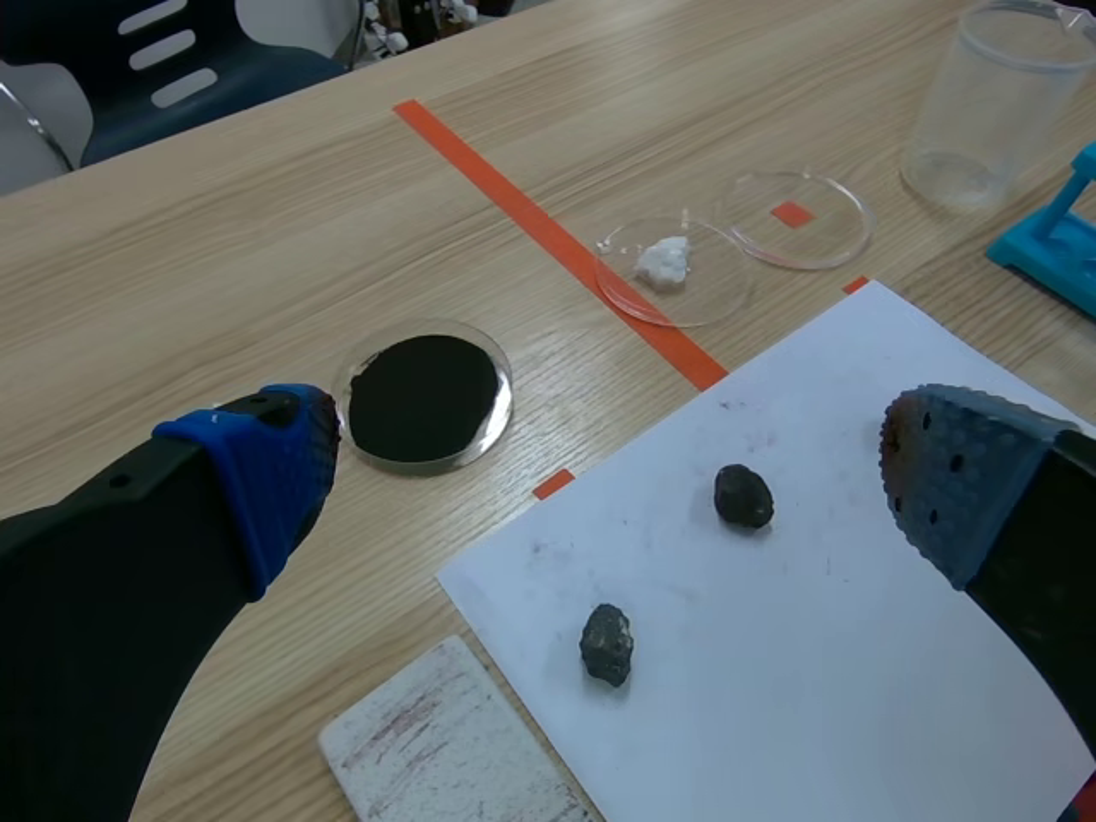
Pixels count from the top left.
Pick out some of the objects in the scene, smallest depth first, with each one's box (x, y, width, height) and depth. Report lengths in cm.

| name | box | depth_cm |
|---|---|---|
| dark rock | [579, 605, 55, 82] | 25.0 |
| white paper sheet | [440, 284, 654, 538] | 26.6 |
| dark rock | [714, 464, 60, 65] | 29.0 |
| black powder | [348, 336, 150, 126] | 33.5 |
| petri dish | [332, 319, 182, 157] | 33.6 |
| clear plastic beaker | [902, 0, 194, 209] | 35.6 |
| white powder | [634, 236, 56, 57] | 37.7 |
| blue plastic stand | [986, 144, 110, 175] | 38.0 |
| petri dish | [594, 211, 163, 116] | 38.6 |
| petri dish | [719, 171, 156, 100] | 42.0 |
| dark blue chair | [0, 0, 346, 166] | 95.8 |

